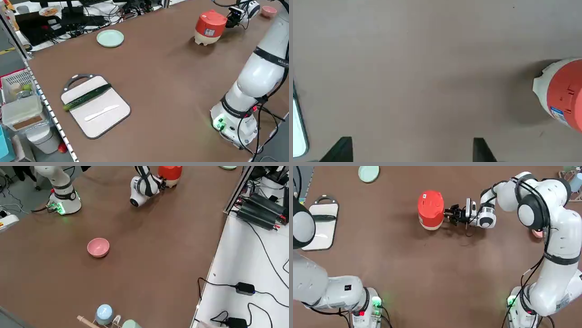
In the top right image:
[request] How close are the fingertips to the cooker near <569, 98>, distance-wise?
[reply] 0.429 metres.
